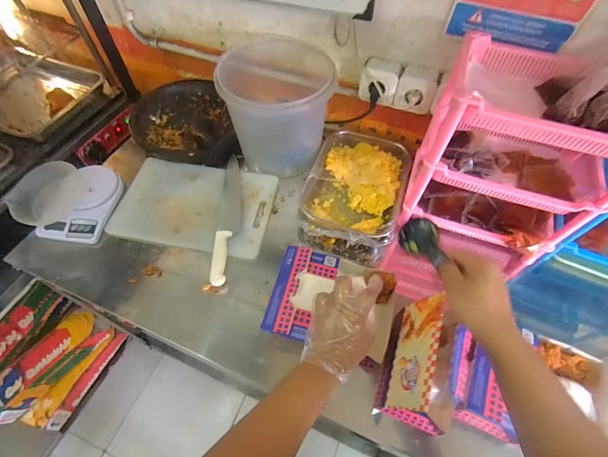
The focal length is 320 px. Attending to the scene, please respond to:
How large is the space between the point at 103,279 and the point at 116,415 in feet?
2.81

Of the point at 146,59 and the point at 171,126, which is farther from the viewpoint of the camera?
the point at 146,59

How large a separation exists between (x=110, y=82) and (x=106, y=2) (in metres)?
0.20

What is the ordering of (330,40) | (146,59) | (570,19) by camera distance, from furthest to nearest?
(146,59) → (330,40) → (570,19)

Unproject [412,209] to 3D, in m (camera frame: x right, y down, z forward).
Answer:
(0.230, -0.040, 0.683)

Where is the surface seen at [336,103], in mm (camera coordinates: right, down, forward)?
(84, -325, 840)

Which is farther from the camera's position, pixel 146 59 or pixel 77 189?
pixel 146 59

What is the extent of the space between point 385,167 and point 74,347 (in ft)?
3.60

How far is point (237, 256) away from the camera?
2.238 feet

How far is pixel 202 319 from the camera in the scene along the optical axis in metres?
0.65

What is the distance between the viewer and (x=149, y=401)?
124.4 centimetres

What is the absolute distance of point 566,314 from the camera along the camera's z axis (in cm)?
87.0

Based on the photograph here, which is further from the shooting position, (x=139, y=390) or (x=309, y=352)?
(x=139, y=390)

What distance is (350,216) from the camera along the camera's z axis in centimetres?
75.1

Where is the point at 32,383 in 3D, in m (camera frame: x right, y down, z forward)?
(-0.817, 0.466, 0.968)

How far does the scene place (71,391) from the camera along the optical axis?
3.497 ft

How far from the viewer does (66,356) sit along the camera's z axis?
3.323 ft

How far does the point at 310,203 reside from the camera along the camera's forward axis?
2.394 feet

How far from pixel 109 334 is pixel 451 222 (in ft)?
3.81

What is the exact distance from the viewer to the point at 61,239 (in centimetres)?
68.1

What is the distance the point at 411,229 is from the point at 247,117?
0.41 m

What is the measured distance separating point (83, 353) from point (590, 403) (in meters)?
1.32

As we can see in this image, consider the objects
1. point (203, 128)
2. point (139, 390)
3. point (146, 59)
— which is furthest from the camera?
point (139, 390)
